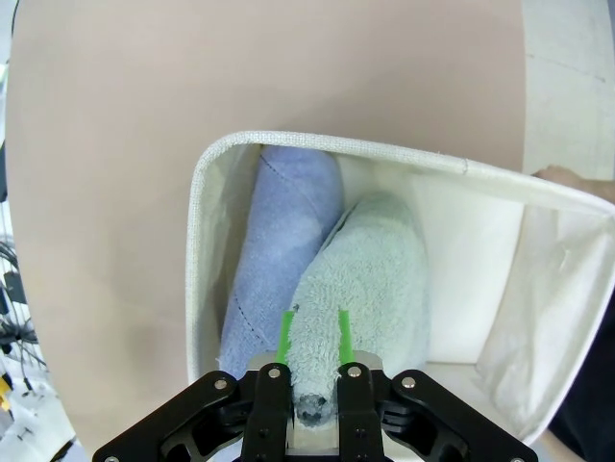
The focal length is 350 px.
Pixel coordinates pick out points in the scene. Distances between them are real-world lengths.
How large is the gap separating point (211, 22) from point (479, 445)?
1.152 ft

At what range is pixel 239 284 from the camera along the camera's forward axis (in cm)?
22.7

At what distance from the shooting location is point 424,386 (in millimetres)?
96

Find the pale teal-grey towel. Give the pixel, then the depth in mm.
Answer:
(370, 279), 169 mm

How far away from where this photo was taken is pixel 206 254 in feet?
0.65

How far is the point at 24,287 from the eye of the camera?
1.195 feet

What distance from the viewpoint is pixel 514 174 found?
16.2 cm

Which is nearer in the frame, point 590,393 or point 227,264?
point 227,264

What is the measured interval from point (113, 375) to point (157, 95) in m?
0.35

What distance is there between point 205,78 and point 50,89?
20.0 cm

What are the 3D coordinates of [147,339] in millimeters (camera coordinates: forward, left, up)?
(365, 187, -116)

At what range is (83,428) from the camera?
0.43 meters

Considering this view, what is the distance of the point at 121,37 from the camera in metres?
0.28

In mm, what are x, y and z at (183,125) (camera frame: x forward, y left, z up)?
(301, 117, 106)

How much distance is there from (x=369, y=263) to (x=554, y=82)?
4.513 feet

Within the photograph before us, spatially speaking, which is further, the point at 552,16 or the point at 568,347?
the point at 552,16

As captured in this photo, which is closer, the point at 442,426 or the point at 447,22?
the point at 442,426

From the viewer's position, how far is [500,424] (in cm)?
25.3
